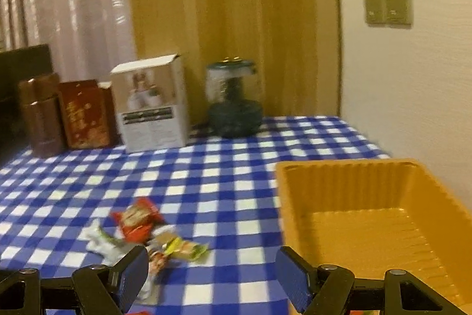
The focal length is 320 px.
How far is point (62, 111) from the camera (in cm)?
66.4
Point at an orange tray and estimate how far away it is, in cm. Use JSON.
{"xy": [370, 217], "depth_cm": 37.2}
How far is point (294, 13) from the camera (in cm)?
65.7
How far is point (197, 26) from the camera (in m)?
0.673
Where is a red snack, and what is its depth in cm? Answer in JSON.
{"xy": [136, 223], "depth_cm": 38.8}
